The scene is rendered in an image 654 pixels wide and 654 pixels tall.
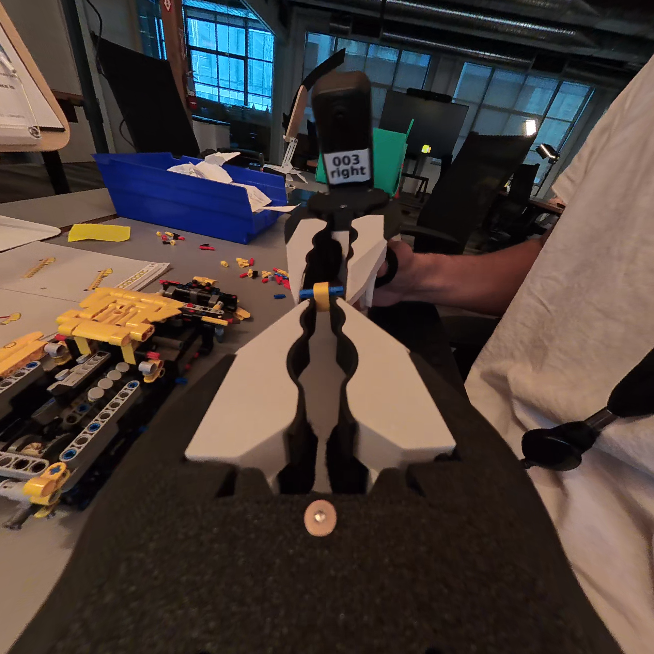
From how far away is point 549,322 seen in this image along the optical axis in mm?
245

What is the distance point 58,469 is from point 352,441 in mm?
156

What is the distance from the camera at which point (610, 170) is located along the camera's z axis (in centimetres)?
21.4

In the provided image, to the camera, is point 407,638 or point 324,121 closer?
point 407,638

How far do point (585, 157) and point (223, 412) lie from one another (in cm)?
37.0

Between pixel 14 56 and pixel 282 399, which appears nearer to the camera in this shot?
pixel 282 399

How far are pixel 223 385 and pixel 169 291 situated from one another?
0.268m

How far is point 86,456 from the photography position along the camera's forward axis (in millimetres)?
148

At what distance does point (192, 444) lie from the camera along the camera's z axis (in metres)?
0.066

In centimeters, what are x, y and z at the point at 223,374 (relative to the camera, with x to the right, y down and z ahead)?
(-3.3, 1.5, 8.6)

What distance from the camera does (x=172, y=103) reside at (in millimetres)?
1314

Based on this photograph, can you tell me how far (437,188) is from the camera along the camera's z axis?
1314mm

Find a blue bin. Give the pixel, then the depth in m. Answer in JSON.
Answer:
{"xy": [184, 198], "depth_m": 0.486}

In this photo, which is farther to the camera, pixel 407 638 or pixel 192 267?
pixel 192 267

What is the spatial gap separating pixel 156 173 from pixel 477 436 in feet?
1.940

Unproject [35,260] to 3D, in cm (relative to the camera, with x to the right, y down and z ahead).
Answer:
(-37.3, -8.5, 35.1)

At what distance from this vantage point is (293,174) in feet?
4.675

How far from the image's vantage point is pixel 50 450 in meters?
0.153
